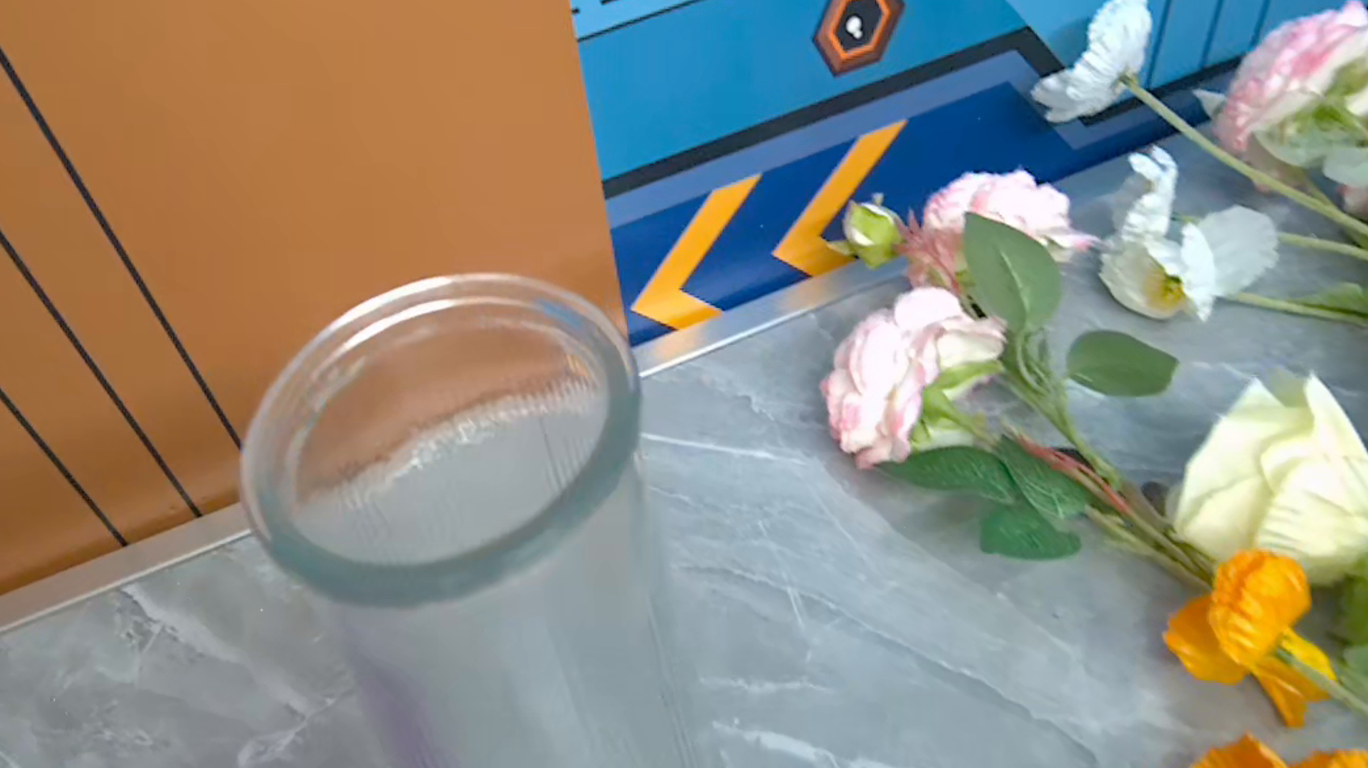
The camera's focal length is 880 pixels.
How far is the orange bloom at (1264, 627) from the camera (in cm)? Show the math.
Actual size ≈ 4.0 cm
Opposite edges: (1234, 684), (1299, 563)
Size in pixels = √((1299 - 1234)² + (684 - 563)²) = 137 px
Distance = focal length × actual size / size in pixels = 880 × 4.0 / 137 = 25.7 cm
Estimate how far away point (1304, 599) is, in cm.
26.4
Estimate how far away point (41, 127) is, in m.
0.323
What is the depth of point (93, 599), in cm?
39.9
